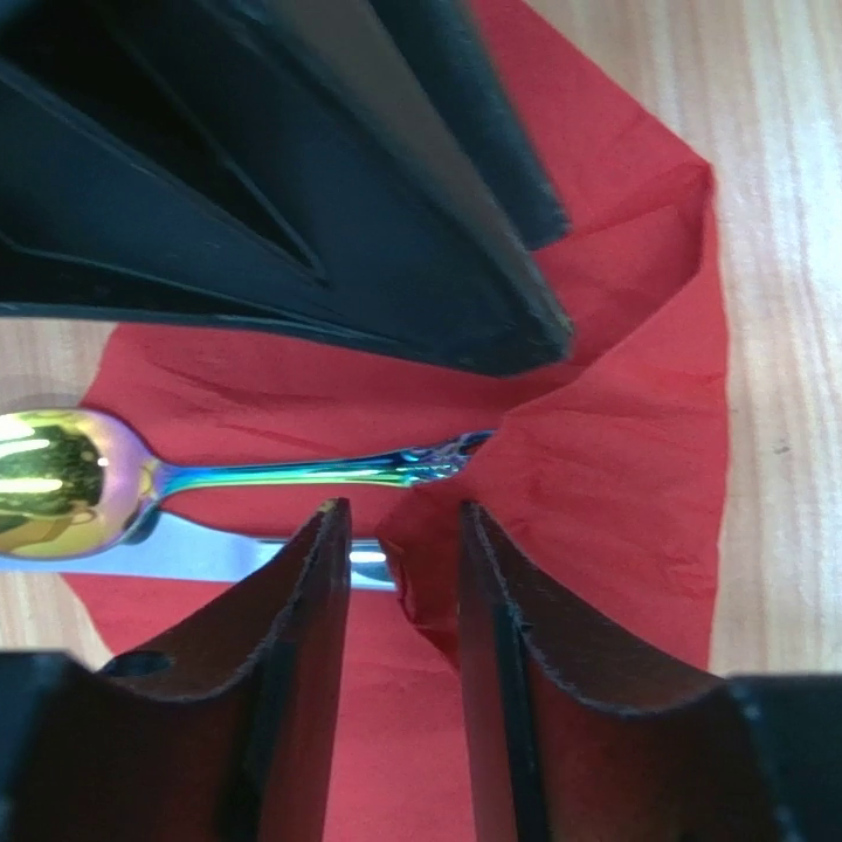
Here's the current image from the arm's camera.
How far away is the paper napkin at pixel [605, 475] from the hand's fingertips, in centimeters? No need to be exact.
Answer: About 5 cm.
